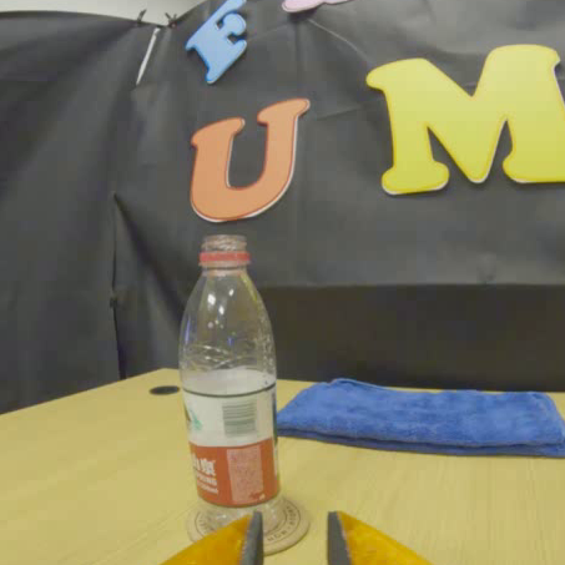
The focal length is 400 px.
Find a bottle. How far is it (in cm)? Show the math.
Pixel: (227, 334)
Edges: (182, 395), (274, 387)
Apparent size = sqrt((274 - 182)**2 + (395 - 387)**2) = 92 px
Real size ~ 5.4 cm
Distance = focal length * real size / apparent size = 400 * 5.4 / 92 = 23.5 cm
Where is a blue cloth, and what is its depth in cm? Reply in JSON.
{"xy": [460, 422], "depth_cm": 40.3}
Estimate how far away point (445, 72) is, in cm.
52.9
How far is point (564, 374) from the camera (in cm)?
51.2
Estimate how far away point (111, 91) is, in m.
0.975
